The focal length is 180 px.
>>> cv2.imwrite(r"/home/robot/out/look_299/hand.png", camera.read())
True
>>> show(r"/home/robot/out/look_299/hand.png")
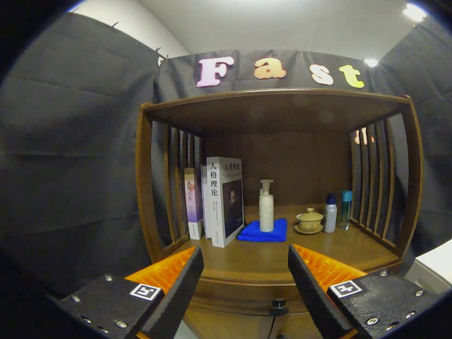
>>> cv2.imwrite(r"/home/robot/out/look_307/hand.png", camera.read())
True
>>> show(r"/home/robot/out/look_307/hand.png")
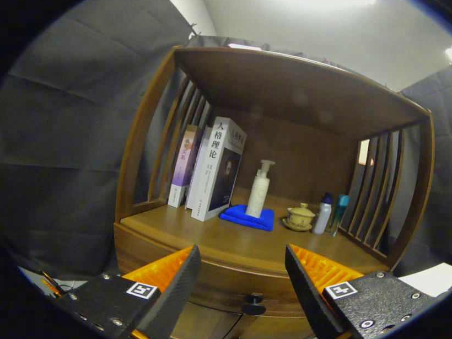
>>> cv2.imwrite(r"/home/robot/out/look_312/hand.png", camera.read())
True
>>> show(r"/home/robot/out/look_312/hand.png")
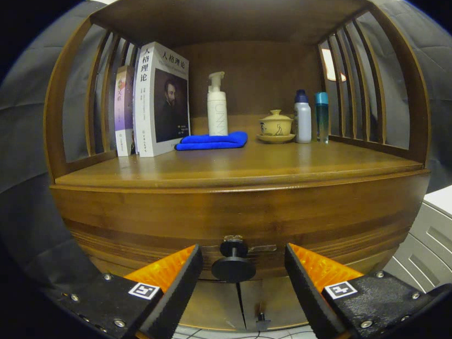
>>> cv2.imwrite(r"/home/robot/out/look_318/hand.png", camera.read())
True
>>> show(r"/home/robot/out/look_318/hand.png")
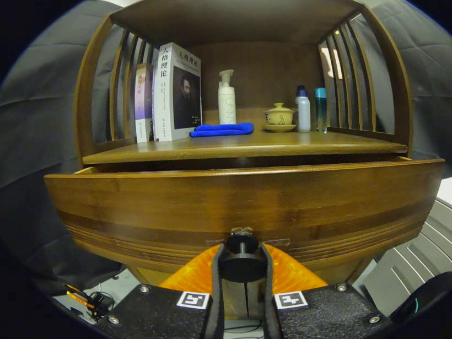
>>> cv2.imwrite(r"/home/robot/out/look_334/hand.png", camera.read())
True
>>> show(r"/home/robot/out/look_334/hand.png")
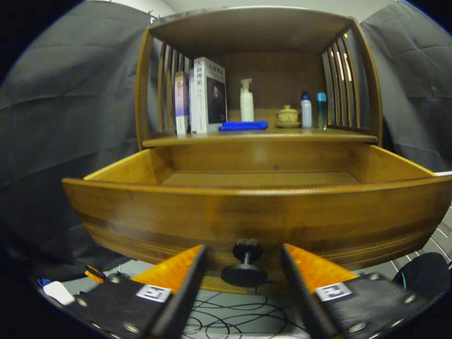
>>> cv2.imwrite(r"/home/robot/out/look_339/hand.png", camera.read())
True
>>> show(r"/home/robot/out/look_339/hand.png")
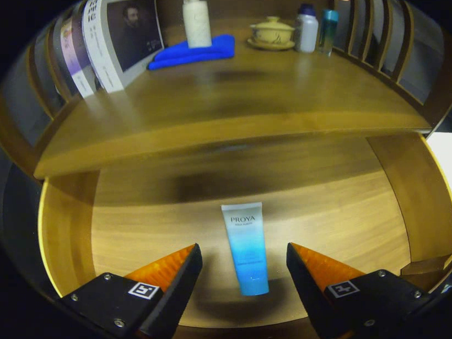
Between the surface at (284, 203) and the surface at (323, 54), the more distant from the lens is the surface at (323, 54).
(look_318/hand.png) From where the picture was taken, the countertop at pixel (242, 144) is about 0.23m away.
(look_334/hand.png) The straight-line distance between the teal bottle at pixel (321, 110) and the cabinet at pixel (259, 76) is 0.28m.
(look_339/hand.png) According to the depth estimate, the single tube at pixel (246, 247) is 0.17m from the camera.
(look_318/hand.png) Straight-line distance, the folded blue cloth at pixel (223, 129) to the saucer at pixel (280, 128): 0.14m.
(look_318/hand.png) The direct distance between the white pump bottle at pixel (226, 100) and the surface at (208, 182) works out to 0.35m.
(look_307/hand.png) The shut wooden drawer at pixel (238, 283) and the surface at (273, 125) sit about 0.53m from each other.
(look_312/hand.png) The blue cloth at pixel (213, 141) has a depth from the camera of 0.36m.
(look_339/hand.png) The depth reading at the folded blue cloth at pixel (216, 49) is 0.22m.
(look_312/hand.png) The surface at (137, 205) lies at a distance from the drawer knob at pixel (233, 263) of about 0.11m.
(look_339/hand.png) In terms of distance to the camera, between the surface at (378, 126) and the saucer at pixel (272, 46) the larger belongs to the saucer at pixel (272, 46).
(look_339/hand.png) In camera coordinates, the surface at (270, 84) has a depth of 0.17m.
